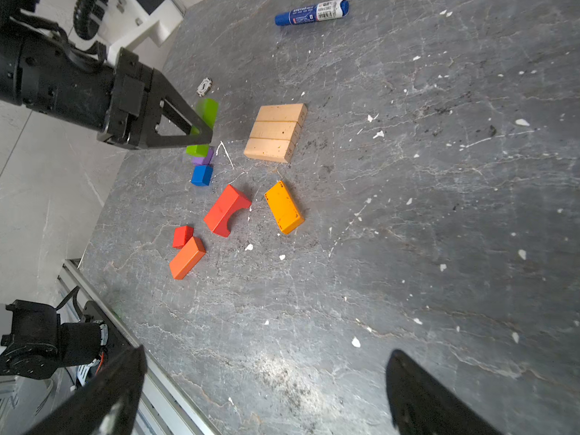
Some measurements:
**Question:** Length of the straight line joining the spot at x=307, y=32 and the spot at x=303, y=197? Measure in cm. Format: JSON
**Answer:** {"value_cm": 26}

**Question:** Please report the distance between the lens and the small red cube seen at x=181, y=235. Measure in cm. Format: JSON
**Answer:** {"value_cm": 37}

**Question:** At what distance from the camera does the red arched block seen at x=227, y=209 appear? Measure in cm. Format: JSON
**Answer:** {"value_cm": 32}

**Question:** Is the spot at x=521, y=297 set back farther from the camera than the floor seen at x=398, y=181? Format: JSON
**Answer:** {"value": false}

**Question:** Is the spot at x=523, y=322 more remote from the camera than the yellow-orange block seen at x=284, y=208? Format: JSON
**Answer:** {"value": false}

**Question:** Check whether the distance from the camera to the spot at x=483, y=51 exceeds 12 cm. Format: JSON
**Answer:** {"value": true}

